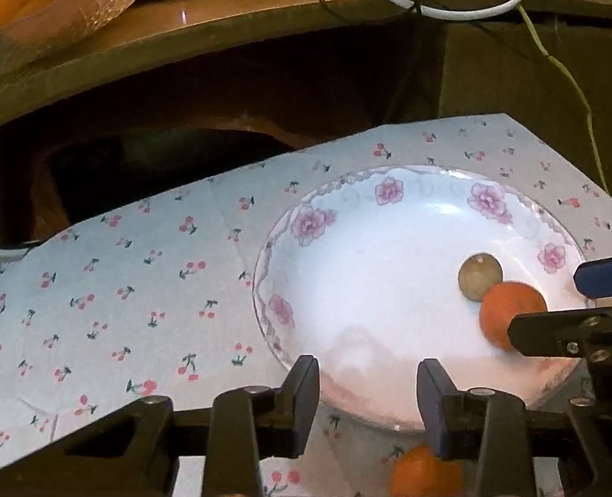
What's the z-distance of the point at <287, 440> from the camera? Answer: 0.102 m.
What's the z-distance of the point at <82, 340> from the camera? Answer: 0.258 m.
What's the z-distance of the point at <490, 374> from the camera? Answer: 0.213 m.
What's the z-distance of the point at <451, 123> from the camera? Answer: 0.382 m.
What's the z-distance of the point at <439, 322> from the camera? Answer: 0.240 m.
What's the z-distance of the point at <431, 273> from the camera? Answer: 0.264 m.
